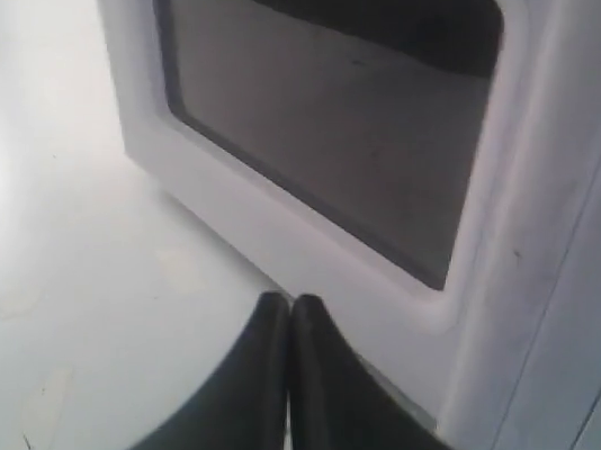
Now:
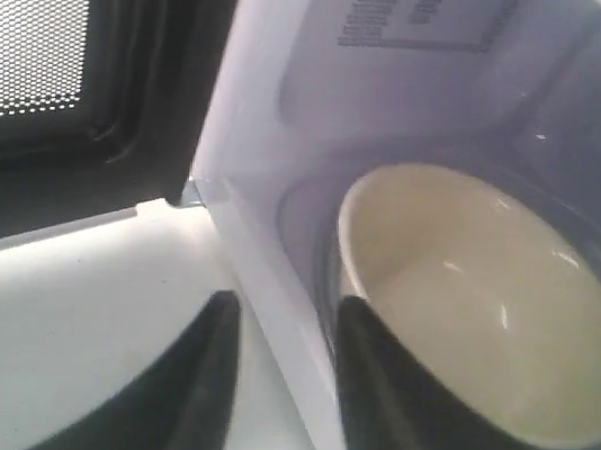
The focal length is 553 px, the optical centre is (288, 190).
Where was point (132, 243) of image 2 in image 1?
[127, 189]
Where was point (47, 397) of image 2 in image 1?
[100, 273]
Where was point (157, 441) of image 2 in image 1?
on the gripper
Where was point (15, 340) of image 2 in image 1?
[66, 253]
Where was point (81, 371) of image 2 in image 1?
[118, 257]
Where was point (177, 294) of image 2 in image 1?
[169, 206]
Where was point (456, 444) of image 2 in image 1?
on the gripper
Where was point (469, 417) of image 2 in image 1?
on the gripper
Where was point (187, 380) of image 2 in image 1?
on the gripper
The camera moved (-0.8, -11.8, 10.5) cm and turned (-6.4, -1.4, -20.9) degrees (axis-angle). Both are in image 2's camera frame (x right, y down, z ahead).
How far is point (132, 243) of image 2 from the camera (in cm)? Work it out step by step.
Same point in image 1: (127, 189)
Lens distortion: small
With the camera's turn undone = (127, 189) rotated by (6.4, 1.4, 20.9) degrees = (162, 73)
Parallax in y = 73 - 243 = -170 px
Pixels from centre = 73 - 190 = -117 px
Depth = (focal length × move down - pixels from centre × move ahead) / parallax = (553 × (-11.8) - (-117) × 10.5) / (-170) = (-6525.4 - (-1228.5)) / (-170) = -5296.9 / (-170) = 31.2 cm
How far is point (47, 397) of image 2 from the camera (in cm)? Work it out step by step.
Same point in image 1: (100, 273)
Lens distortion: small
With the camera's turn undone = (100, 273) rotated by (6.4, 1.4, 20.9) degrees = (109, 143)
Parallax in y = 143 - 397 = -254 px
Pixels from centre = 143 - 190 = -47 px
Depth = (focal length × move down - pixels from centre × move ahead) / parallax = (553 × (-11.8) - (-47) × 10.5) / (-254) = (-6525.4 - (-493.5)) / (-254) = -6031.9 / (-254) = 23.7 cm
